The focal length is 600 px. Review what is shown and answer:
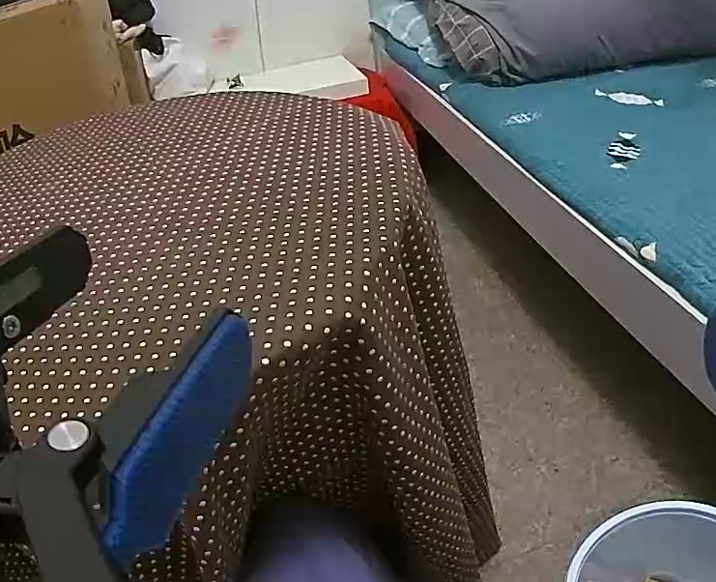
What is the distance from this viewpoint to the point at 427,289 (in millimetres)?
524

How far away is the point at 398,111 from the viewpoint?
1.68m

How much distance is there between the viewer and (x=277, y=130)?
0.60 m

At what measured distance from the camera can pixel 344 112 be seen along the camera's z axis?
0.61 m

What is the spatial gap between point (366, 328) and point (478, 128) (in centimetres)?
99.2

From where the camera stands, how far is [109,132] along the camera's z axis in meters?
0.67

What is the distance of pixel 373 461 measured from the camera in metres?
0.49

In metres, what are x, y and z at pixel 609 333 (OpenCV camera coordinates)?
(0.545, 0.110, 1.244)

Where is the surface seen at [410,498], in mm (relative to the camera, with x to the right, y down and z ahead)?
(38, 183, 502)

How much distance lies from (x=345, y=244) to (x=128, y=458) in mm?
336

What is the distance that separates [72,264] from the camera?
0.477 feet

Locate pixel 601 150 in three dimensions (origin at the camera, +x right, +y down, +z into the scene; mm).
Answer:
(461, -259, 1044)

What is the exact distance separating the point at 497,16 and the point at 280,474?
1200 mm

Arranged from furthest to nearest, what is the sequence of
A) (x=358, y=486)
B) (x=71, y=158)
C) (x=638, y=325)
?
(x=638, y=325) → (x=71, y=158) → (x=358, y=486)

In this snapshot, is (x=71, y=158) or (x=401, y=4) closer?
(x=71, y=158)

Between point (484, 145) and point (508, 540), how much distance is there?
2.634 feet

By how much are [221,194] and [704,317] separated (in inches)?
23.77

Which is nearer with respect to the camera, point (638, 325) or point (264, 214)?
point (264, 214)

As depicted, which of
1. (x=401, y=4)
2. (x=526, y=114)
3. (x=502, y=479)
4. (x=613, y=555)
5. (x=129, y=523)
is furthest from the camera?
(x=401, y=4)

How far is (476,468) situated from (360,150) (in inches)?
16.63

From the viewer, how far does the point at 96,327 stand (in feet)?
1.23

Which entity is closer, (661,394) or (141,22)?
(661,394)

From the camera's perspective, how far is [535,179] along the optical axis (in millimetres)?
1040
